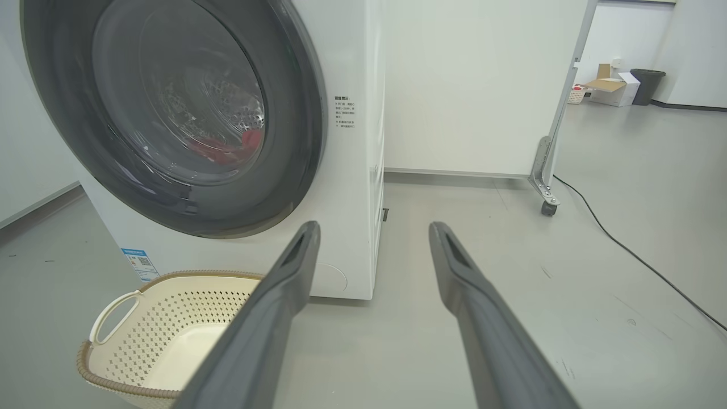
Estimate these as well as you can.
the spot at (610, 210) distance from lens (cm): 94.0
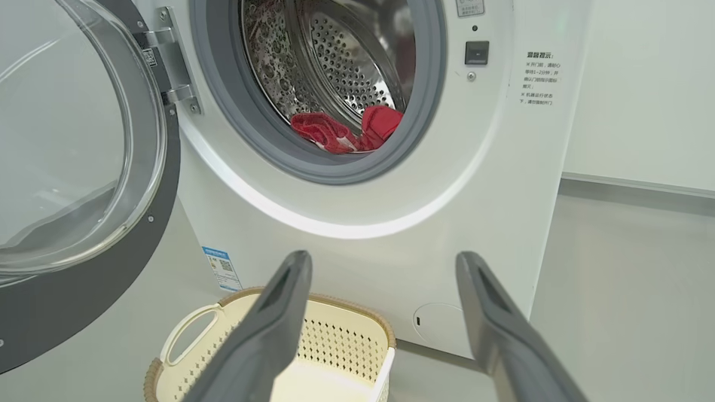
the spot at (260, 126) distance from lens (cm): 54.0
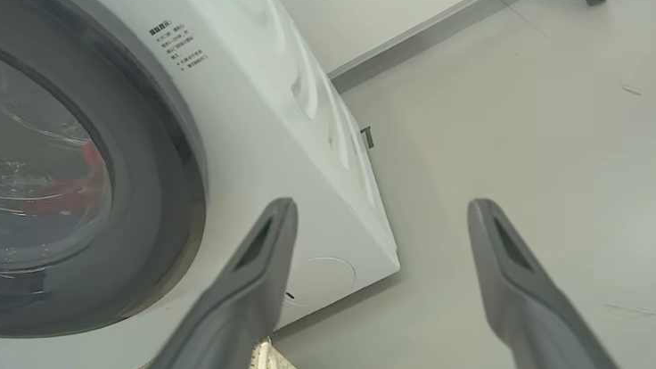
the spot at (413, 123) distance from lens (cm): 88.2
